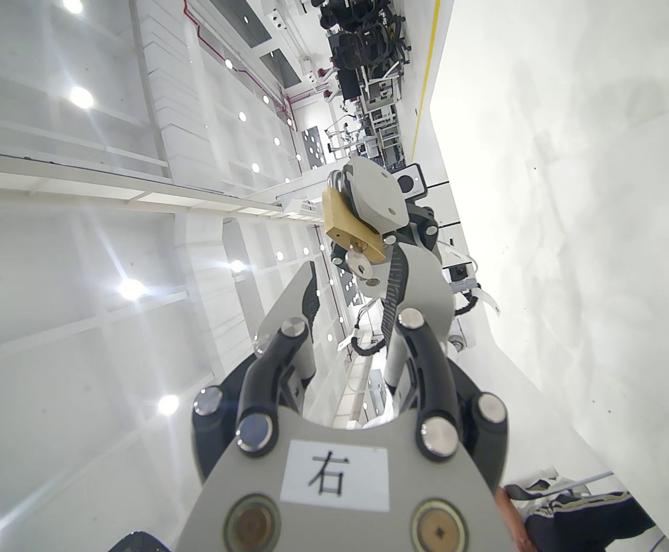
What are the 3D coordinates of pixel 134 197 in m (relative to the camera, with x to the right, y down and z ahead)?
(-2.572, -0.829, 3.008)

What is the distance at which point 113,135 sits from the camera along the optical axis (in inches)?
126.65

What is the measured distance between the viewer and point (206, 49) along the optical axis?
466.1 cm

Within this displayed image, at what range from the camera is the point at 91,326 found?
2636 mm

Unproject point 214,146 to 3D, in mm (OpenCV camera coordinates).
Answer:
(-2277, -2152, 4503)

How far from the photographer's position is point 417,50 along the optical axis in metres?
3.02

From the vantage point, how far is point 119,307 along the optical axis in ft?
9.64

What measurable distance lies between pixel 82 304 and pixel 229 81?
493.6 centimetres

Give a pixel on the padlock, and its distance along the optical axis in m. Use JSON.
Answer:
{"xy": [346, 225], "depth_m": 0.146}

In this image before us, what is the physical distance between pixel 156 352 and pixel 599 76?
14.039ft

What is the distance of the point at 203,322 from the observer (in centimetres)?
385.4

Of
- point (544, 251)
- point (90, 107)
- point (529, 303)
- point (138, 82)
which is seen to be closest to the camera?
point (544, 251)

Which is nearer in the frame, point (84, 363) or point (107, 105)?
point (84, 363)

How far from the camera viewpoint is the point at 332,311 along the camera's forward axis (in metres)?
6.59

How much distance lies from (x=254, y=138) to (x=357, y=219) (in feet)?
21.09

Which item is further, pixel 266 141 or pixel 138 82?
pixel 266 141

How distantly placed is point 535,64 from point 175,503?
4.83 m

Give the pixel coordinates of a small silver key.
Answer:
(361, 267)

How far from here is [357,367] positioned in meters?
6.40
